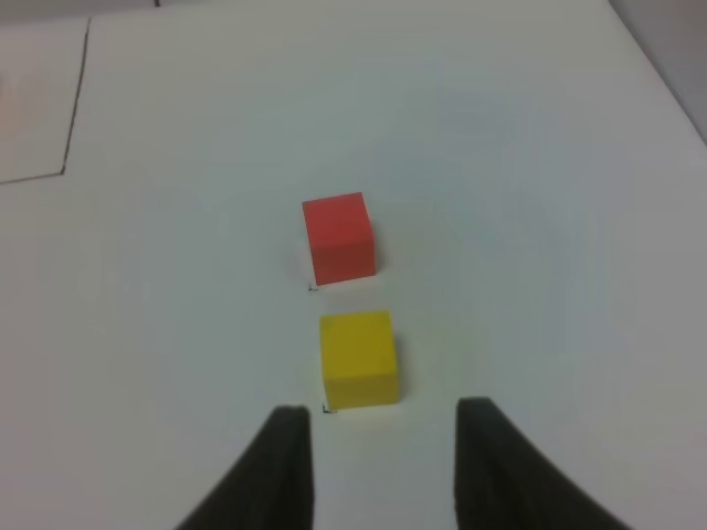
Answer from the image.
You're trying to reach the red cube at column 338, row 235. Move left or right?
left
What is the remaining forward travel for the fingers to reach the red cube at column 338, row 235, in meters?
0.291 m
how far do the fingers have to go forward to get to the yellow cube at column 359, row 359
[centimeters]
21.4 cm
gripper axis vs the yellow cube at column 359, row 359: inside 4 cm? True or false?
false
